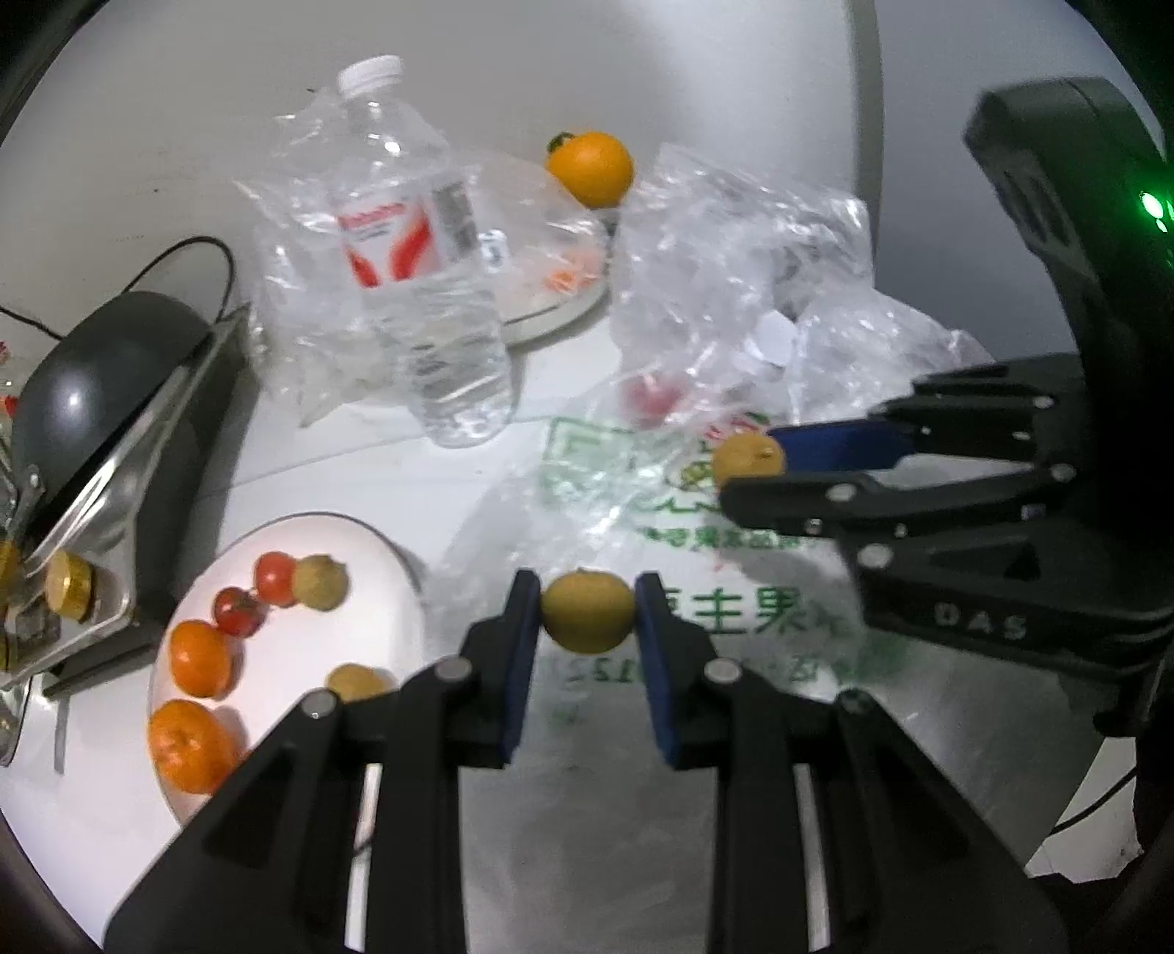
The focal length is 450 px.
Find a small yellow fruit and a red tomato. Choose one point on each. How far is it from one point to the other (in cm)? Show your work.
Small yellow fruit: at (588, 610), depth ≈ 10.7 cm
Red tomato: at (275, 568), depth ≈ 17.8 cm
Gap in the image plane ≈ 15.1 cm
Depth gap = 17.8 - 10.7 = 7.1 cm
Straight-line distance = sqrt(gap in the image plane^2 + depth gap^2) = sqrt(15.1^2 + 7.1^2) = 16.7 cm
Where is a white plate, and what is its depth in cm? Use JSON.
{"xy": [376, 627], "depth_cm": 17.5}
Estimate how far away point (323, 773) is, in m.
0.048
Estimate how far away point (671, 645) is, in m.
0.087
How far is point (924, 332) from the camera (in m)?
0.185
